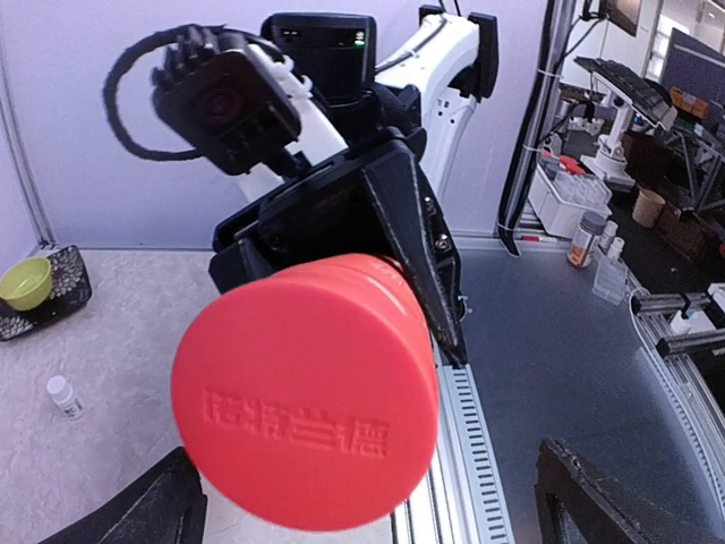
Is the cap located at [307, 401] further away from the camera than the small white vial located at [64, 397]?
No.
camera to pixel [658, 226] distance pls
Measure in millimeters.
2609 mm.
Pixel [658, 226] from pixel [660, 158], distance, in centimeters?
80.3 cm.
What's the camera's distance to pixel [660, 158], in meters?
2.866 m.
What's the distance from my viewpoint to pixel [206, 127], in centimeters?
11.7 cm.
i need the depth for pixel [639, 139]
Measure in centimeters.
287.7 cm.
